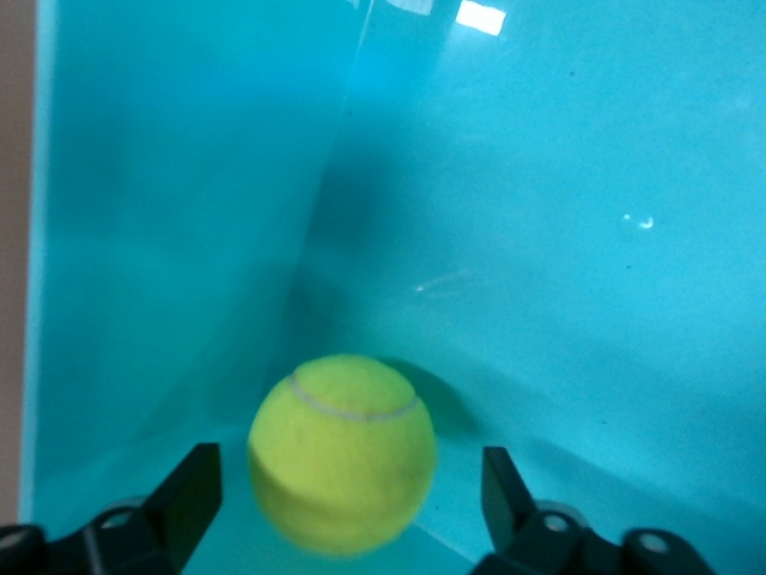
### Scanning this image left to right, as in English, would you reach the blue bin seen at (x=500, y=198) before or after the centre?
After

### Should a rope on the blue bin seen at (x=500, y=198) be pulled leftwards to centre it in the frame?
Yes

